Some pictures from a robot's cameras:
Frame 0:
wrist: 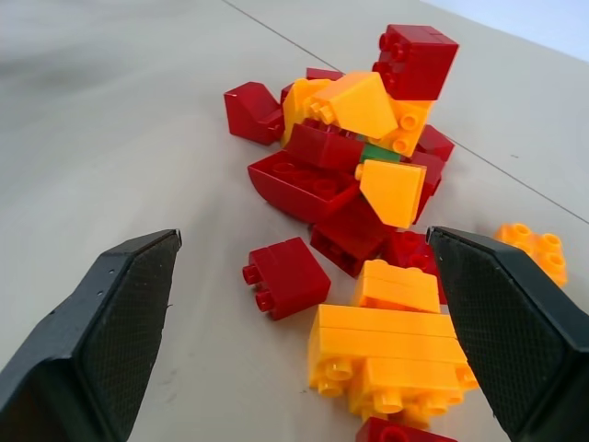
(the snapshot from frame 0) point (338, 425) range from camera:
13.5 cm
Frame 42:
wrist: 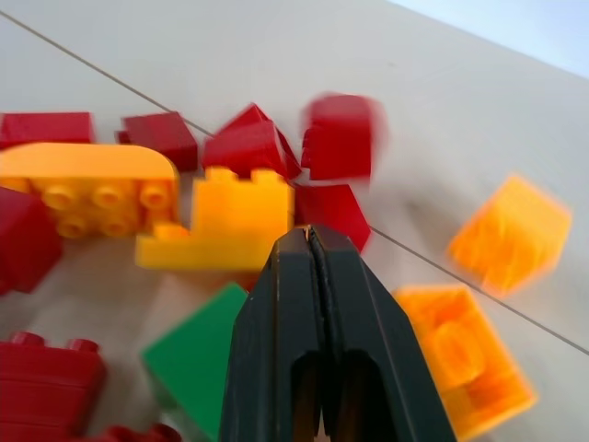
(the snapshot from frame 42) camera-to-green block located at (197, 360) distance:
9.6 cm
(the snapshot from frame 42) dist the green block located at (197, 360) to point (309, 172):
10.2 cm
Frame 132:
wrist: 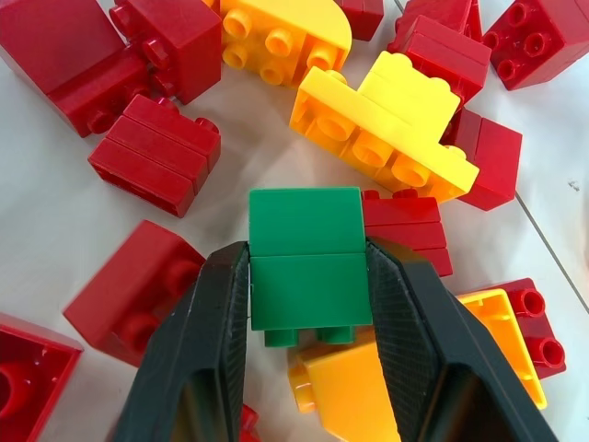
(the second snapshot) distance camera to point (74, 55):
23.8 cm
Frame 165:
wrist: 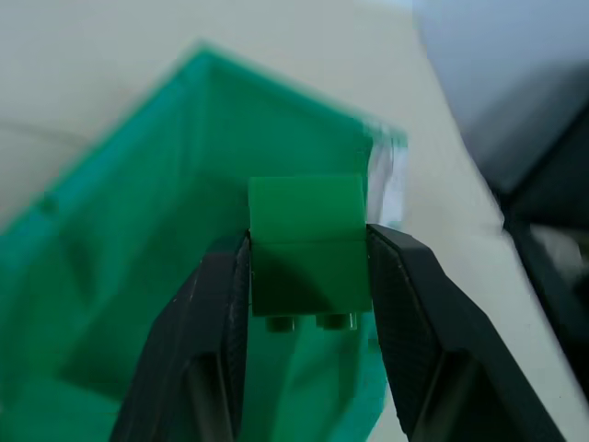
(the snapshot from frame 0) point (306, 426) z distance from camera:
13.5 cm
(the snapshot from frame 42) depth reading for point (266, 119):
18.0 cm
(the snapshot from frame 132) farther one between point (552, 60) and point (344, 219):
Point (552, 60)
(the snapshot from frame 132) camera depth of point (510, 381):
5.7 cm
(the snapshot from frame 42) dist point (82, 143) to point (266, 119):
8.2 cm
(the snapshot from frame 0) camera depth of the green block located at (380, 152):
18.1 cm
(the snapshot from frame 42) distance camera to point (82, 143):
14.3 cm
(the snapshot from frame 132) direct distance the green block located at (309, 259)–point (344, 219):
1.5 cm
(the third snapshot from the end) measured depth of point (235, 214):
13.0 cm
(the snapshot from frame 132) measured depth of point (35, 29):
10.0 cm
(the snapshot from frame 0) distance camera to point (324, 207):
17.5 cm
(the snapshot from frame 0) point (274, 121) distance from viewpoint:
23.3 cm
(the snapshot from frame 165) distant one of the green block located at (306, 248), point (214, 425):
The green block located at (306, 248)
